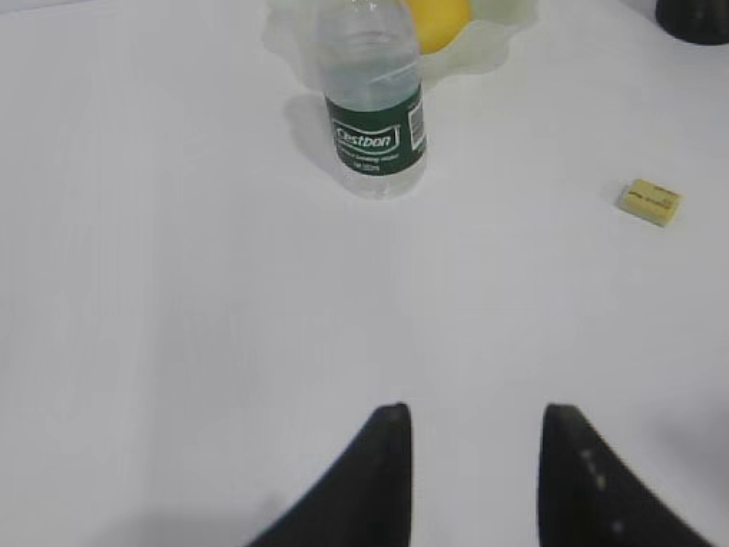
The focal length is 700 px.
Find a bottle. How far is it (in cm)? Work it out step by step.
Pixel: (367, 39)
Opposite edges: (322, 76), (417, 69)
Span in pixels = sqrt((417 - 322)^2 + (76 - 69)^2) = 95 px
Actual span ≈ 5.4 cm
Distance from the camera = focal length * actual span / span in pixels = 700 * 5.4 / 95 = 39.8 cm
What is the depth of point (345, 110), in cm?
40.8
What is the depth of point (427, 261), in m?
0.435
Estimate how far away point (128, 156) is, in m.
0.494
